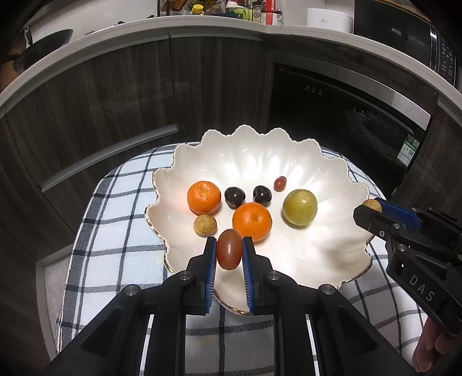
For which would a laser rangefinder at the camera measure a longer light flight time: the green round fruit at <300, 206> or the reddish oval grape at <229, 252>?
A: the reddish oval grape
B: the green round fruit
-> B
Sorting the reddish oval grape at <229, 252> and the green round fruit at <300, 206> by pixel x in ascending order, which comes first, the reddish oval grape at <229, 252> or the green round fruit at <300, 206>?
A: the green round fruit
B: the reddish oval grape
-> B
Counting sideways only, which of the reddish oval grape at <229, 252> or the green round fruit at <300, 206> sits farther from the left side of the frame?
A: the green round fruit
B: the reddish oval grape
-> A
With columns numbered from the left edge, is the column shift that would bring the blue-and-white checked cloth at <115, 231> to the centre negative or positive?
A: negative
B: positive
-> B
